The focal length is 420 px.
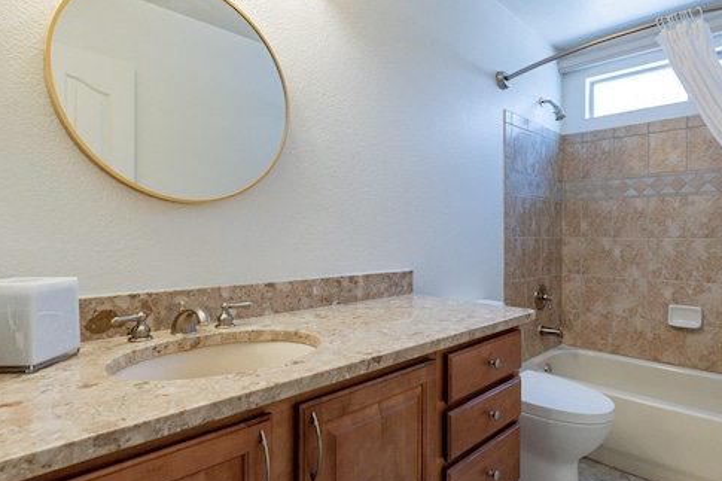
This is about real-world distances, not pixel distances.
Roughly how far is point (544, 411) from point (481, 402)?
69 cm

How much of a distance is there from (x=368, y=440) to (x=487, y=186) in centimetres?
165

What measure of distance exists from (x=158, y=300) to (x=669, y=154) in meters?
2.86

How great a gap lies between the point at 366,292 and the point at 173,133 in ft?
2.78

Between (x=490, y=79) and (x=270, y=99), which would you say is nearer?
(x=270, y=99)

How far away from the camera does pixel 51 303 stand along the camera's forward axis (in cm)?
88

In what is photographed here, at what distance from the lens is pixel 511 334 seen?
4.33ft

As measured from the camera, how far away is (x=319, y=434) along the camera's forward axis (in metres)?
0.82

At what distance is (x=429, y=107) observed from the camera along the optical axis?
1.91m

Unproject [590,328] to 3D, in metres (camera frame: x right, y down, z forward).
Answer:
(1.61, 0.61, 2.79)

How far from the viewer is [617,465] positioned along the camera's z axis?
2.10 metres

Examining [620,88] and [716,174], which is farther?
[620,88]

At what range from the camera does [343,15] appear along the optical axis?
5.17ft

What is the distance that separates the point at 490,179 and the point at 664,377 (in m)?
1.67

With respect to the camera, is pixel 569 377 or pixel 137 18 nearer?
pixel 137 18

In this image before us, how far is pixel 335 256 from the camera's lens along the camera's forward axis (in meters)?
1.56

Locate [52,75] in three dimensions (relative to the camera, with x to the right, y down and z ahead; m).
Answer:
(-0.69, -0.38, 1.02)

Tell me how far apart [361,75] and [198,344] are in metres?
1.13

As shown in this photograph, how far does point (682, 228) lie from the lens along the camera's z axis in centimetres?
239

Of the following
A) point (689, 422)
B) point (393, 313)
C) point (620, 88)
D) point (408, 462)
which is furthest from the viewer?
point (620, 88)

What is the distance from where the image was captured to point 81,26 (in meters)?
1.06

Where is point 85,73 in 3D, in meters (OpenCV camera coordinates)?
(-0.65, -0.40, 1.06)

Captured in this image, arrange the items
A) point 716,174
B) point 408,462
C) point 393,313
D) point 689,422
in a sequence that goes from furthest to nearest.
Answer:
point 716,174
point 689,422
point 393,313
point 408,462
